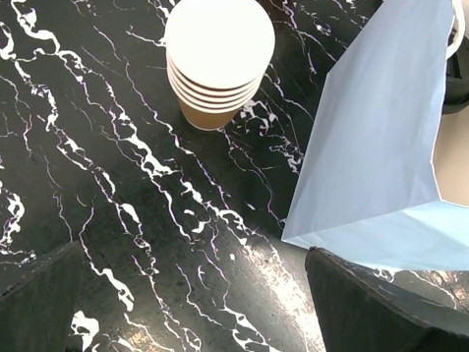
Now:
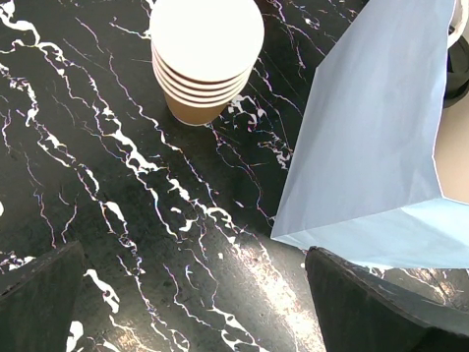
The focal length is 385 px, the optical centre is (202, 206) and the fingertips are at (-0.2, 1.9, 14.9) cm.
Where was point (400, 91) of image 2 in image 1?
[403, 98]
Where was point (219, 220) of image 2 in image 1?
[231, 222]
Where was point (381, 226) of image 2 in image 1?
[386, 228]
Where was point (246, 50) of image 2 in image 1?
[255, 58]
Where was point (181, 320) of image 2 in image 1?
[193, 319]
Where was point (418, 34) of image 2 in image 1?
[420, 45]
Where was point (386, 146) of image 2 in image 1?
[390, 151]
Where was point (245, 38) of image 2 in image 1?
[254, 48]
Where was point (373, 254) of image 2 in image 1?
[380, 256]
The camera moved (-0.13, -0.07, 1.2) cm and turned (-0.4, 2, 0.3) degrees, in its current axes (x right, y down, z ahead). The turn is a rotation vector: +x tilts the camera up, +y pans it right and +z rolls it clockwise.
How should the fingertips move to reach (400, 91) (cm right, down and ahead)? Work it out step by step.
Match in image 1: (403, 98)
Lens distortion: small
Corrected for the turn = (403, 98) rotated by (0.4, -2, -0.3) degrees = (386, 96)
Shift in x = 386 - 400 = -14 px
Pixels from centre = 386 - 202 = 184 px
Depth = (focal length * move right - pixels from centre * move ahead) / shift = (385 * (-0.13) - 184 * 1.2) / (-14) = (-50.05 - 220.8) / (-14) = -270.85 / (-14) = 19.3 cm
Right of the camera ~ 10.0 cm
Down from the camera ~ -5.9 cm
Offset = (right, down, depth) - fingertips = (10.0, -5.9, 19.3) - (-0.2, 1.9, 14.9) = (10.2, -7.8, 4.4) cm
Would closing now pinch that exact spot? no
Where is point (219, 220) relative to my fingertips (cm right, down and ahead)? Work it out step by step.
Match in image 1: (231, 222)
Lens distortion: small
Corrected for the turn = (231, 222) rotated by (0.4, -2, -0.3) degrees = (218, 219)
Shift in x = 218 - 219 = -1 px, too small to triangulate
Estimated depth ~ 41.6 cm
Right of the camera = (x - centre x) * depth / focal length = (219 - 202) * 41.6 / 385 = 1.8 cm
Down from the camera = (y - centre y) * depth / focal length = (220 - 206) * 41.6 / 385 = 1.5 cm
Offset = (right, down, depth) - fingertips = (1.8, 1.5, 41.6) - (-0.2, 1.9, 14.9) = (2.0, -0.4, 26.7) cm
Would closing now pinch that exact spot? no
